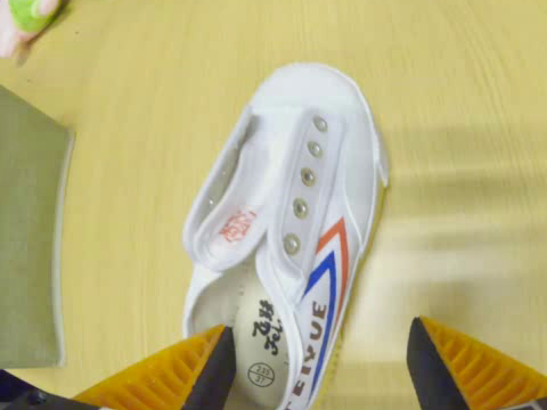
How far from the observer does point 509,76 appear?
21.1 centimetres

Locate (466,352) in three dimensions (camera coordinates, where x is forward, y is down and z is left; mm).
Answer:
(110, 61, -67)

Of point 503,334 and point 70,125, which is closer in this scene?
point 503,334

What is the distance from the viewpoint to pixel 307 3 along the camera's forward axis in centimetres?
29.9

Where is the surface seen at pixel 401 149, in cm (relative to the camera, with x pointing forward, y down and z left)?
(22.4, -4.0, -8.1)

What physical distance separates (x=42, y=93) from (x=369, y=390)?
0.53 metres

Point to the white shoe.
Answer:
(288, 235)

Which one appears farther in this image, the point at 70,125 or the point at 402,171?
the point at 70,125

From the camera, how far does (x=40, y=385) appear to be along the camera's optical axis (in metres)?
0.27

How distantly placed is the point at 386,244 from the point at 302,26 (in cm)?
22.4

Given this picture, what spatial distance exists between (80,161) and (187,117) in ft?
0.43

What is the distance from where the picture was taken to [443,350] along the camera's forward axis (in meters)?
0.12

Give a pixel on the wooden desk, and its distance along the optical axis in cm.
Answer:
[483, 64], 22.1 cm

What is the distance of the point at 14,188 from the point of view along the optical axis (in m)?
0.27

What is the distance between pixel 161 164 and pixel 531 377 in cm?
28.5

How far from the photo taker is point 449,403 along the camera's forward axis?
0.08 m

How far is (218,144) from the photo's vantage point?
0.28 m

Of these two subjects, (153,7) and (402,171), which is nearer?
(402,171)

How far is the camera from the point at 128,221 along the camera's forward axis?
0.28 meters
